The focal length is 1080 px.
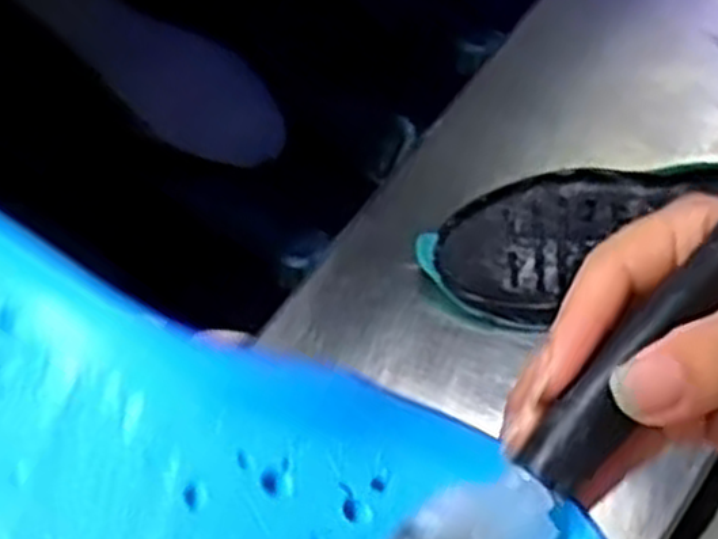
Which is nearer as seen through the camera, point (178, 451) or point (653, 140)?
point (178, 451)

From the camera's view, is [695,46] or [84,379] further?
[695,46]

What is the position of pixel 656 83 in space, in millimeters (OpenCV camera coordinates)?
(173, -108, 622)

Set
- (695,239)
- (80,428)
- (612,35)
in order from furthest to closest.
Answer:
1. (612,35)
2. (695,239)
3. (80,428)

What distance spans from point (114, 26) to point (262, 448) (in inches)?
19.40

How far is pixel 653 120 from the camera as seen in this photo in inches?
24.16

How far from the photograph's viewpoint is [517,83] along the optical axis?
613mm

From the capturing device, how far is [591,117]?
2.009 feet

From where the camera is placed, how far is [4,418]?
0.232 meters

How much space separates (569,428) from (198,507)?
0.273 ft

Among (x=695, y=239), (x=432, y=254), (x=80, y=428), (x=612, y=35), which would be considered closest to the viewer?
(x=80, y=428)

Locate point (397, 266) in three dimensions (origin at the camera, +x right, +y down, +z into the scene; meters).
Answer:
(0.021, -0.001, 0.594)

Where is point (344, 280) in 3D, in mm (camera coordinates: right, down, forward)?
(-8, 6, 593)

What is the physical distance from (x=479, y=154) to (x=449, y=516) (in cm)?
40.2

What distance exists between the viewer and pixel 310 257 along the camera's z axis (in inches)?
25.29

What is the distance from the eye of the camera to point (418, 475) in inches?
10.19

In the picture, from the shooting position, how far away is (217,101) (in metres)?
0.689

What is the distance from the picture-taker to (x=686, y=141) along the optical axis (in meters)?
0.611

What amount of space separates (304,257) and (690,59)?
25.7cm

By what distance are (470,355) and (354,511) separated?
12.97 inches

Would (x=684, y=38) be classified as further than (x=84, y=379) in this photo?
Yes

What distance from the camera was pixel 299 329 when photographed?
0.584m

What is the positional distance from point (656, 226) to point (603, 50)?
0.381 meters
